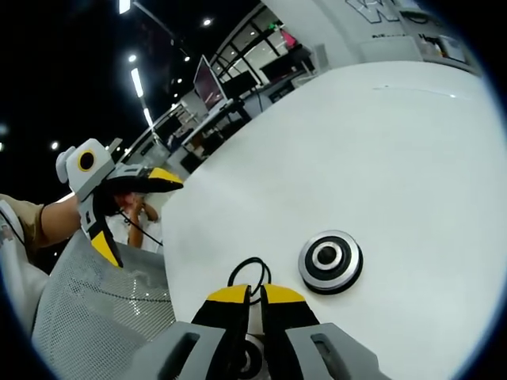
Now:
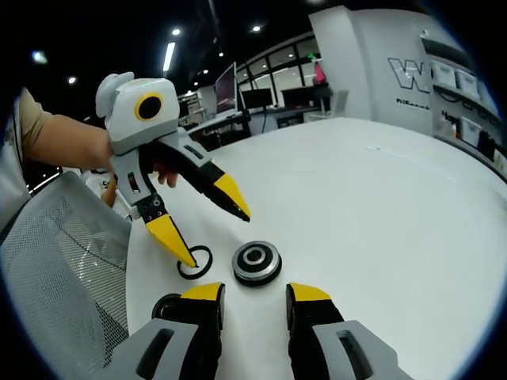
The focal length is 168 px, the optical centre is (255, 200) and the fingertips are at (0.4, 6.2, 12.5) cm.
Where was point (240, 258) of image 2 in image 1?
[309, 263]
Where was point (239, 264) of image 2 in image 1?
[309, 271]
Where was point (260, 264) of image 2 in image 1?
[336, 265]
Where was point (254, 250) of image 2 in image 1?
[324, 248]
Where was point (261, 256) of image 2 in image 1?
[337, 255]
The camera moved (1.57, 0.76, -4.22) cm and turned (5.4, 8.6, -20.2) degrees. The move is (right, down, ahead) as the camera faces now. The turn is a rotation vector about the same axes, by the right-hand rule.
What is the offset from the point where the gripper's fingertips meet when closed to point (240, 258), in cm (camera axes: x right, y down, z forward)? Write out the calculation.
Match in image 1: (309, 263)
Lens distortion: too large to triangulate
Depth by eye ≈ 14.2 cm
Right of the camera ≈ -1.4 cm
Down from the camera ≈ 5.1 cm
From the fingertips = (right, down, depth) - fingertips = (-1.4, 5.1, 14.2) - (0.4, 6.2, 12.5) = (-1.8, -1.1, 1.7) cm
Between the fingers? no
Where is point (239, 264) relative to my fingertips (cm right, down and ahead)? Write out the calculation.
Match in image 1: (309, 271)
Lens distortion: too large to triangulate
Depth by eye ≈ 13.7 cm
Right of the camera ≈ -1.4 cm
Down from the camera ≈ 5.5 cm
From the fingertips = (right, down, depth) - fingertips = (-1.4, 5.5, 13.7) - (0.4, 6.2, 12.5) = (-1.8, -0.7, 1.2) cm
Between the fingers? maybe
